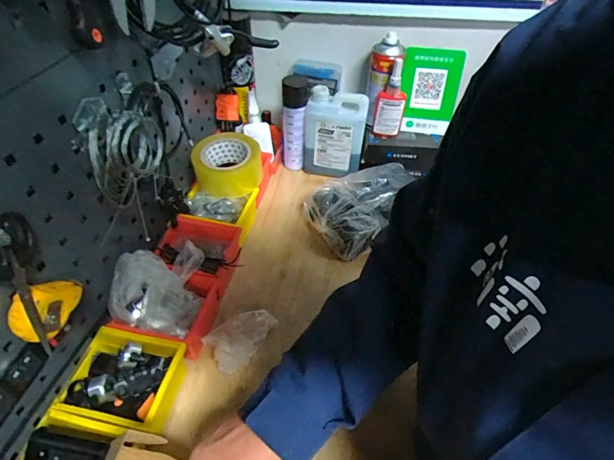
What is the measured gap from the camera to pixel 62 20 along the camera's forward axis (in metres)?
0.362

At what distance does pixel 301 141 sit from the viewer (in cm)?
79.2

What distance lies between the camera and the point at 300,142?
793mm

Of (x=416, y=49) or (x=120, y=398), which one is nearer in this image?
(x=120, y=398)

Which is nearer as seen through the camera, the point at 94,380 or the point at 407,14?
the point at 94,380

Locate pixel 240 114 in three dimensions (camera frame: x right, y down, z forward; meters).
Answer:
(-0.142, -0.249, 0.815)

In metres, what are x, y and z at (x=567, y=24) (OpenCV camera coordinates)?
(0.147, -0.116, 0.214)

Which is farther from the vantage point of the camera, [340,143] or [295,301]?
[340,143]

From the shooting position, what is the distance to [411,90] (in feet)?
2.488

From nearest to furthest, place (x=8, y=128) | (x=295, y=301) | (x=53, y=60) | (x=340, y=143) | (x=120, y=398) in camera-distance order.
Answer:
(x=8, y=128), (x=53, y=60), (x=120, y=398), (x=295, y=301), (x=340, y=143)

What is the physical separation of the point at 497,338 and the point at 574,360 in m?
0.040

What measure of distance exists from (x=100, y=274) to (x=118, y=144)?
0.189m

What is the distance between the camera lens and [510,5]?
0.630 m

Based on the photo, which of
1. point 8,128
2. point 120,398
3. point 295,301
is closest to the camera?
point 8,128

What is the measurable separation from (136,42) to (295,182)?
15.63 inches

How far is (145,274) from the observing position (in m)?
0.477

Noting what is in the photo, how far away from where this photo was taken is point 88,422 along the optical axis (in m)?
0.410

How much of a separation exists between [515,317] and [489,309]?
15 mm

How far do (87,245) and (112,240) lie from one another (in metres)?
0.048

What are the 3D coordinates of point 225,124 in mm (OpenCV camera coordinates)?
(-166, -216, 776)

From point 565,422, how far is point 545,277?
70mm

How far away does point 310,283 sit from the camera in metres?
0.639

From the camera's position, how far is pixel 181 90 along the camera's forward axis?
647mm
